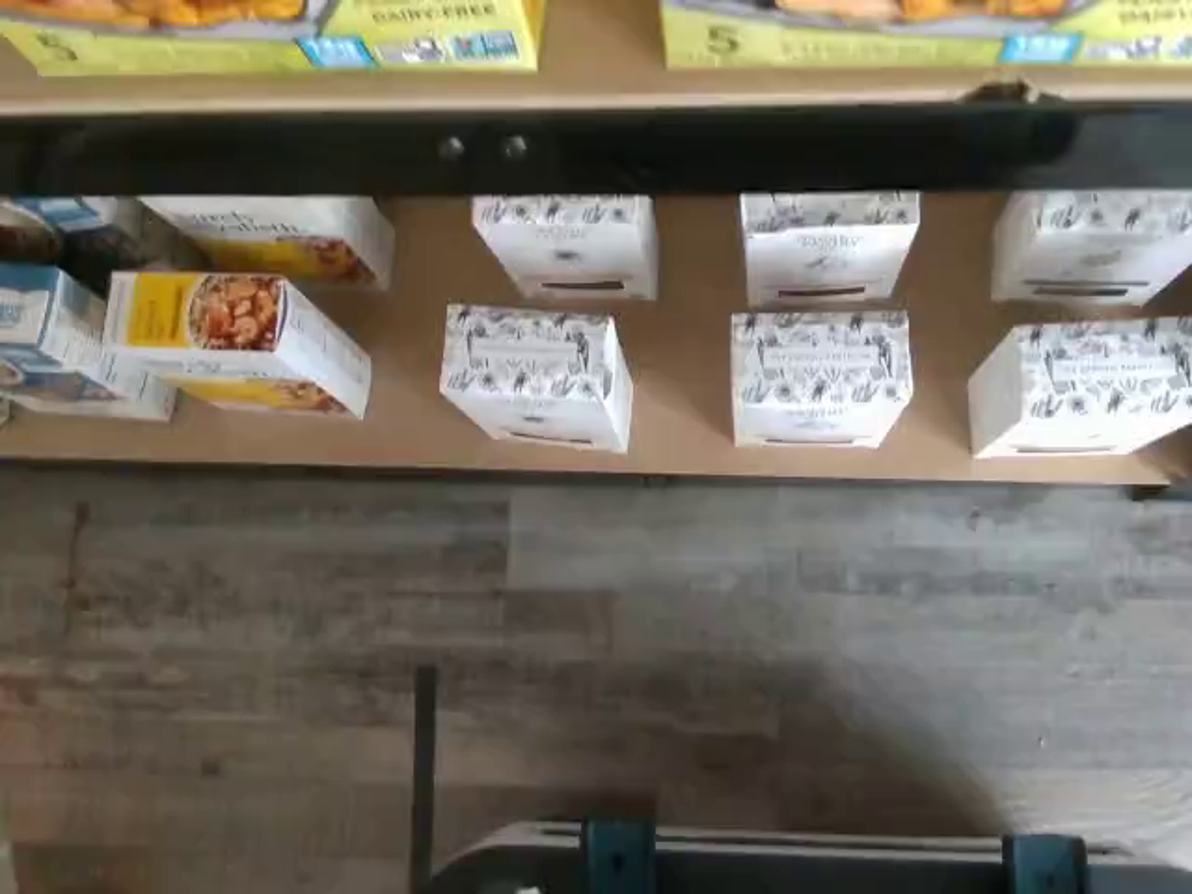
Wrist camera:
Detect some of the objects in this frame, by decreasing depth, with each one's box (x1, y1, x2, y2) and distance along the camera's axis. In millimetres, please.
1. white yellow food box: [143, 196, 395, 289]; 960 mm
2. white yellow food box: [473, 196, 657, 300]; 910 mm
3. white yellow food box: [739, 192, 920, 307]; 874 mm
4. white yellow food box: [0, 264, 175, 421]; 847 mm
5. white yellow food box: [993, 190, 1192, 305]; 846 mm
6. white yellow food box: [104, 272, 371, 417]; 817 mm
7. white yellow food box: [440, 305, 633, 453]; 806 mm
8. white yellow food box: [730, 311, 913, 447]; 784 mm
9. white patterned box: [968, 317, 1192, 458]; 758 mm

